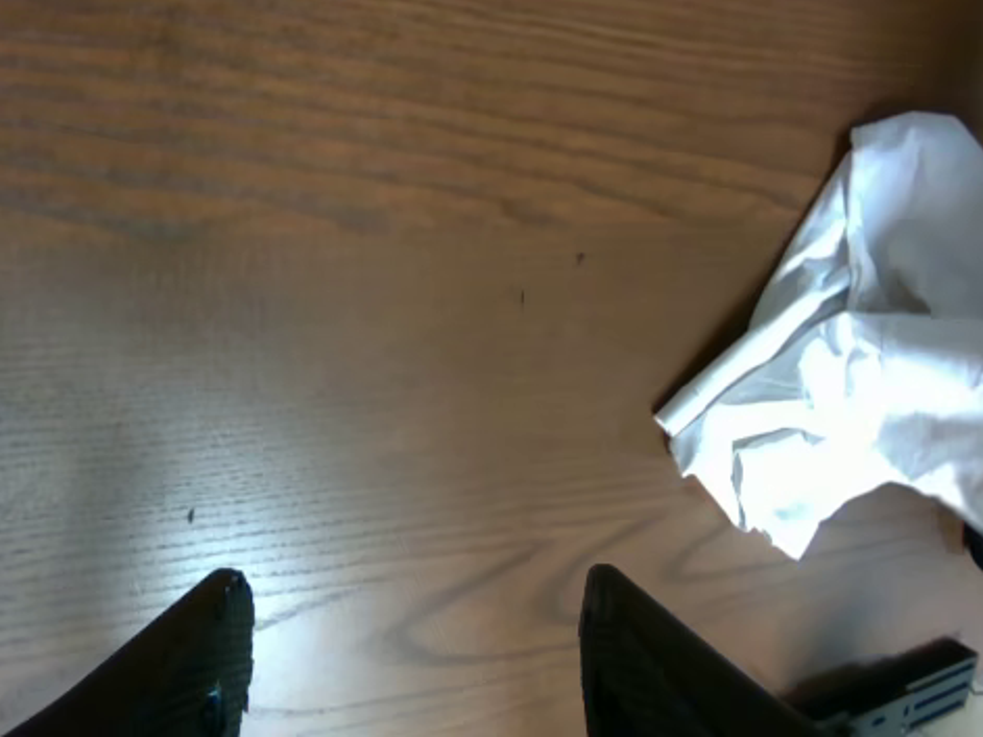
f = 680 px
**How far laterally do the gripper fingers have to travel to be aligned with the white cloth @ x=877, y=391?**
Approximately 27 cm to the right.

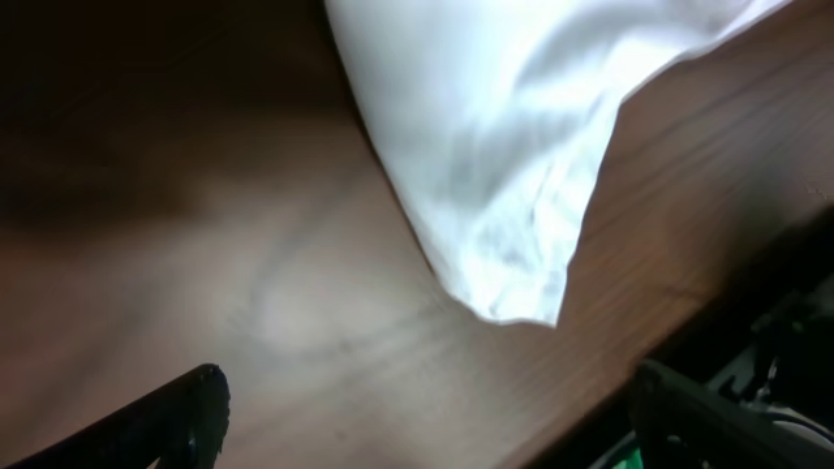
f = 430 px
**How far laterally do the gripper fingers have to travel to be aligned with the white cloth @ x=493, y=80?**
Approximately 3 cm to the right.

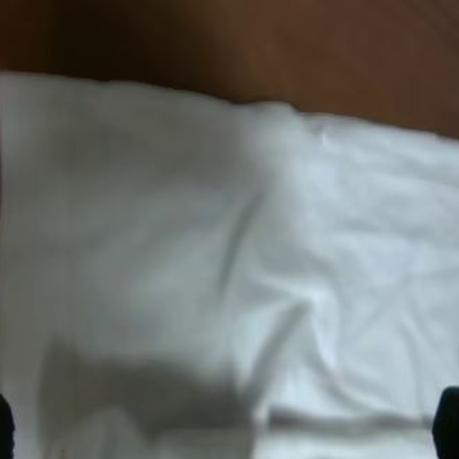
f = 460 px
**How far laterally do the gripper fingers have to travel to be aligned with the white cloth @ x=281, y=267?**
Approximately 3 cm to the right.

